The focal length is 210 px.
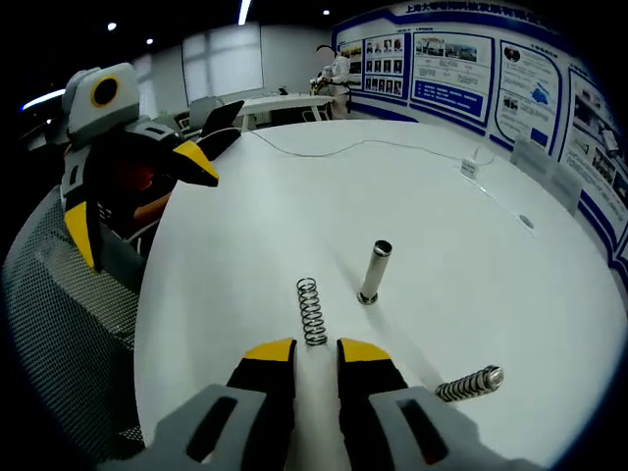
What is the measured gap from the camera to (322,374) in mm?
116

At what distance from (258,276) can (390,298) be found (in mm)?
114

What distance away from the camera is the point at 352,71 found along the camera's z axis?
2.873m

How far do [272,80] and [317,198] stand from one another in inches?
175.06

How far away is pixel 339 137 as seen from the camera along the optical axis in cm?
48.1

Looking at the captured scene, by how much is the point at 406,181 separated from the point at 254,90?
4384mm

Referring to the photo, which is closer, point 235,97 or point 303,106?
point 303,106

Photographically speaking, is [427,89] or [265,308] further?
[427,89]

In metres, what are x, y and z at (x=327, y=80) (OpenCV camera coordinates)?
(0.104, -1.819, 1.810)

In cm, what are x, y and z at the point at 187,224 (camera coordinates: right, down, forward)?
(-17.1, -2.4, 23.3)

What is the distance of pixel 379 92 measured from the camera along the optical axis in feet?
8.505

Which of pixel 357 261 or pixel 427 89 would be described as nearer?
pixel 357 261

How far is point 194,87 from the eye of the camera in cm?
267.8

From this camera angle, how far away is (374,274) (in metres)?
0.131

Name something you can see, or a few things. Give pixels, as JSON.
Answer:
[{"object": "sprung pin", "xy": [471, 384]}]

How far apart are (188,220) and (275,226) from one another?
128 millimetres

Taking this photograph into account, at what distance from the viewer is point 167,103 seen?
8.595 ft

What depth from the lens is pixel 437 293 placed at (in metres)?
0.157
